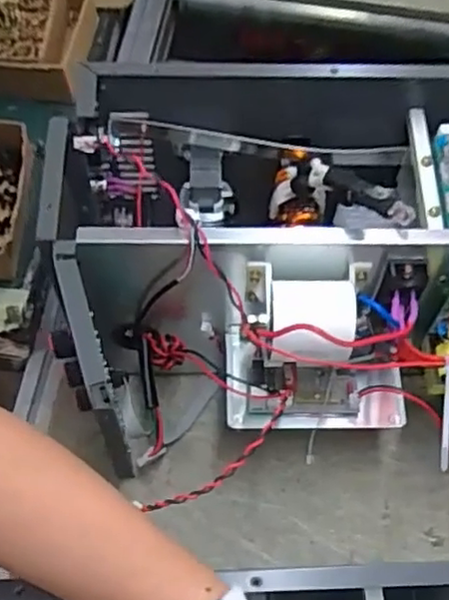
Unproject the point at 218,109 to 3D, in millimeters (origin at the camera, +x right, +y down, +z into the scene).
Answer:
(-6, -159, 635)

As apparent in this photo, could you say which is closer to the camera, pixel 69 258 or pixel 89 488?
pixel 89 488

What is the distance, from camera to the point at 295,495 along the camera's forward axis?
0.597m

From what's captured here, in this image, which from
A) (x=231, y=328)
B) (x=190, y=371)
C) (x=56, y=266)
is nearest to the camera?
(x=56, y=266)

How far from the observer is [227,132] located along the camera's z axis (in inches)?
25.07

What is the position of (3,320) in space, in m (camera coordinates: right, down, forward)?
(-0.227, 0.027, 0.676)

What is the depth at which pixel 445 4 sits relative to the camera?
971mm

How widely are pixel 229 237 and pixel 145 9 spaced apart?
2.006 feet

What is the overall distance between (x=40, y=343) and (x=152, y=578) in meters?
0.404

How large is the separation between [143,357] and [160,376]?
2.55 inches

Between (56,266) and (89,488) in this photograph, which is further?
(56,266)

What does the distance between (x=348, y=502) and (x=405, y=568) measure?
221 mm

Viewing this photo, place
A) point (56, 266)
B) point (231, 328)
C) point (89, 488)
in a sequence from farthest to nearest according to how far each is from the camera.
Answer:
point (231, 328) > point (56, 266) > point (89, 488)

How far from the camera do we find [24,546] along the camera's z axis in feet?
1.036

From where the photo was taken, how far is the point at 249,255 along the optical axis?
515 millimetres

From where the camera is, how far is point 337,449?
617mm

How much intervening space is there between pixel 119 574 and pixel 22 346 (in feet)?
1.322

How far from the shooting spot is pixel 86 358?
1.507 ft

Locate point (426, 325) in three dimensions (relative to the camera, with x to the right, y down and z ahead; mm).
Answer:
(171, 26, 557)

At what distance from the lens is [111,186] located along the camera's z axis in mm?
660

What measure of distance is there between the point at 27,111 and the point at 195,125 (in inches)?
12.06

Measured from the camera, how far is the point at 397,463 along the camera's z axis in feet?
2.025

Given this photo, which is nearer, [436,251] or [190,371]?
[436,251]
